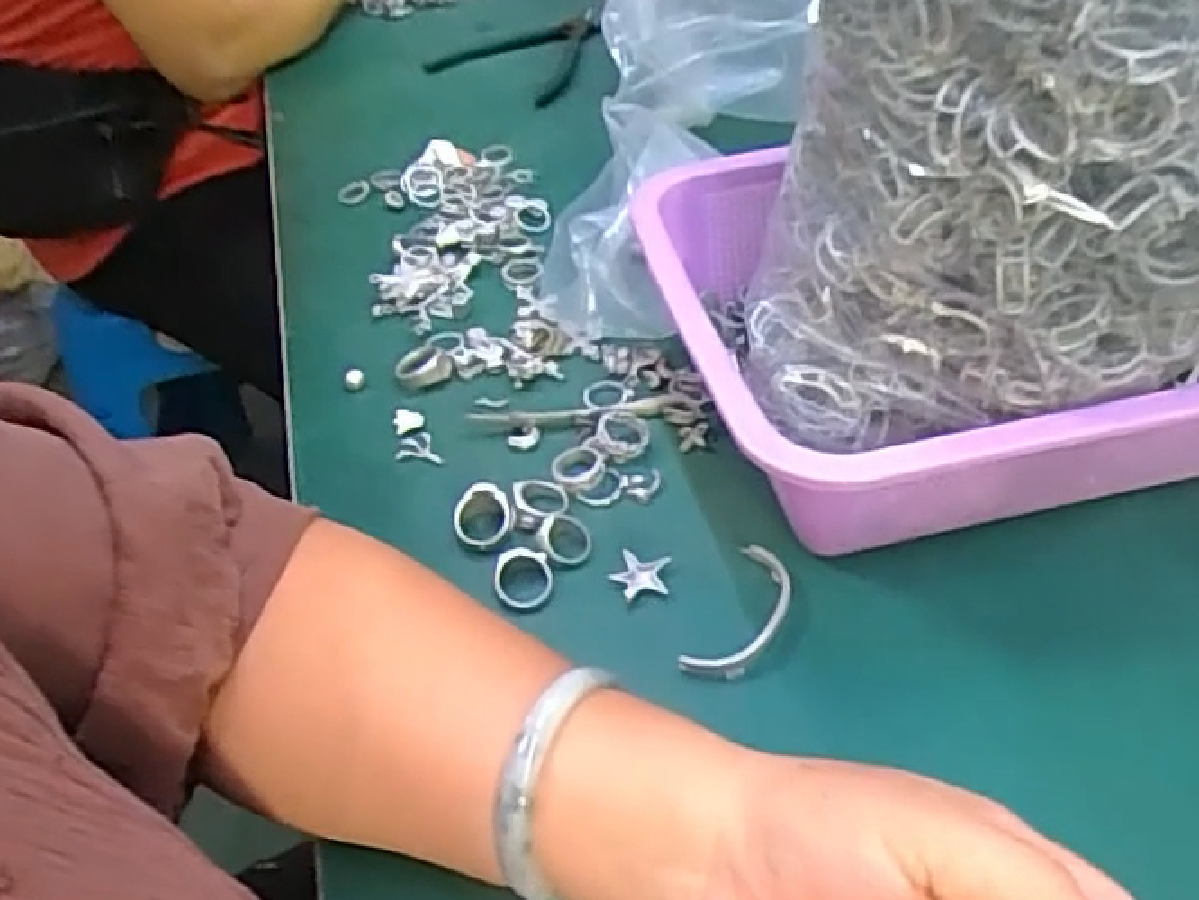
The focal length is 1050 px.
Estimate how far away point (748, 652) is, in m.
0.40
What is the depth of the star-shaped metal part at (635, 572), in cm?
42.2
